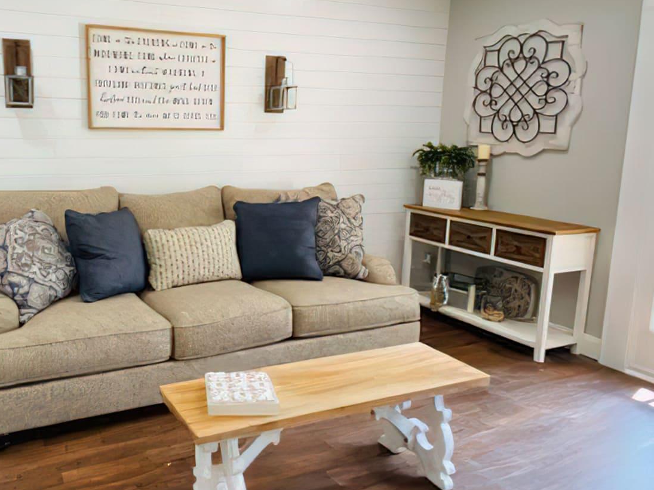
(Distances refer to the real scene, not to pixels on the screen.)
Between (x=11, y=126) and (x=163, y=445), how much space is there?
6.51ft

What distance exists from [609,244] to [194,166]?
259 cm

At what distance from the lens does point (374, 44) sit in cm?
430

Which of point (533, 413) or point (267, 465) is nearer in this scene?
point (267, 465)

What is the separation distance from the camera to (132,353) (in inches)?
97.9

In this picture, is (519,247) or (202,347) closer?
(202,347)

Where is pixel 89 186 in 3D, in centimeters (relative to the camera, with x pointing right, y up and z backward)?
(-149, 37, -321)

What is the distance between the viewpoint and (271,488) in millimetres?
2292

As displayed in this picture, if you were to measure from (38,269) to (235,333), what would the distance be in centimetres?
104

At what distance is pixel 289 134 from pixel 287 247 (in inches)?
40.3

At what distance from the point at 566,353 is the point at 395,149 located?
5.98ft

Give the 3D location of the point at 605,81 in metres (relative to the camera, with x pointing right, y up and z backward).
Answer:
(1.59, 1.00, -3.80)

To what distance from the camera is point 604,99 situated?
3.82 meters

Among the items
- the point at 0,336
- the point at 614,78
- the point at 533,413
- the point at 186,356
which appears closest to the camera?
the point at 0,336

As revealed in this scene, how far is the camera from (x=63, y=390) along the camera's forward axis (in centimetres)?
233

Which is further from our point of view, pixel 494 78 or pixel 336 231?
pixel 494 78

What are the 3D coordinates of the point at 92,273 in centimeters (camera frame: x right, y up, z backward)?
(-123, -15, -270)

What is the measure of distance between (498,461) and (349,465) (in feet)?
2.15

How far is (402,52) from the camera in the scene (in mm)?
4468

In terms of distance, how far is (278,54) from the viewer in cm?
384

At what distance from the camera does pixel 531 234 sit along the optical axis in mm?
3771

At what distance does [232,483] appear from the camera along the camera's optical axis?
1.92m

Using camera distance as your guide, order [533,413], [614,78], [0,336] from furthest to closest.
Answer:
[614,78] → [533,413] → [0,336]
